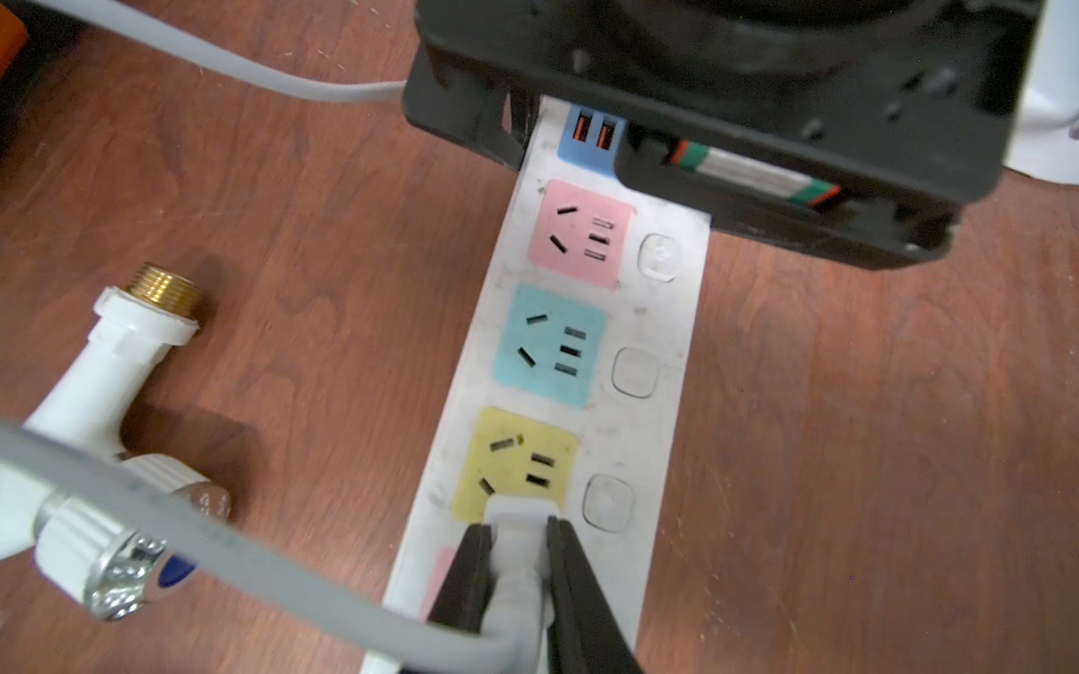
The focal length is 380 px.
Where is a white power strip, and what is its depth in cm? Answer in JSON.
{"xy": [653, 326], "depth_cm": 12.6}
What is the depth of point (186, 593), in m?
0.131
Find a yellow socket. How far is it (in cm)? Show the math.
Pixel: (517, 461)
Opposite edges: (465, 460), (565, 490)
Size in the image = sqrt((565 - 465)**2 + (490 - 460)**2) = 104 px
Real size ~ 3.2 cm
Depth = focal length * real size / size in the image = 380 * 3.2 / 104 = 11.7 cm
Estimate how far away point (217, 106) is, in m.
0.169
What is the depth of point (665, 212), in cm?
13.3
